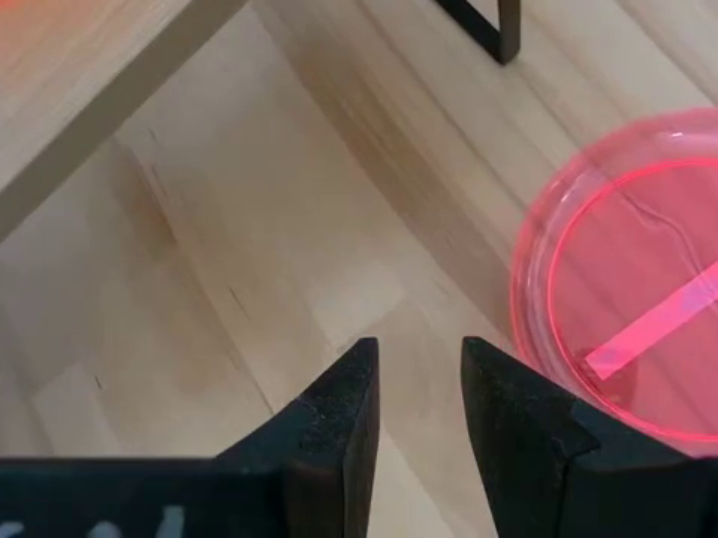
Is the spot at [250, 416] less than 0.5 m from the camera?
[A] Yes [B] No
[A] Yes
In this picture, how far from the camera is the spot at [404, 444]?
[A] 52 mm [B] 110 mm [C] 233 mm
[C] 233 mm
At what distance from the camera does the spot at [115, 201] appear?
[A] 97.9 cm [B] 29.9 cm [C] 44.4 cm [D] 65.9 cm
[B] 29.9 cm
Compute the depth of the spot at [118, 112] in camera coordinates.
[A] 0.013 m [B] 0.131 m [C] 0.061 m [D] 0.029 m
[B] 0.131 m
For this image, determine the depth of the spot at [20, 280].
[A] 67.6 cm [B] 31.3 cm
[B] 31.3 cm
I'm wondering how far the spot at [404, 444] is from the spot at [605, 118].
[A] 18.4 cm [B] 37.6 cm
[A] 18.4 cm
